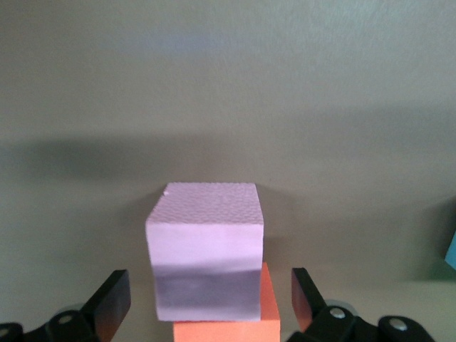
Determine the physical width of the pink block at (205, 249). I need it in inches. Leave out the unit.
2.3
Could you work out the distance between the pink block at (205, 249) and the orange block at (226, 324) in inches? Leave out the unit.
2.0
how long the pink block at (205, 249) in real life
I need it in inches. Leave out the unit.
3.2
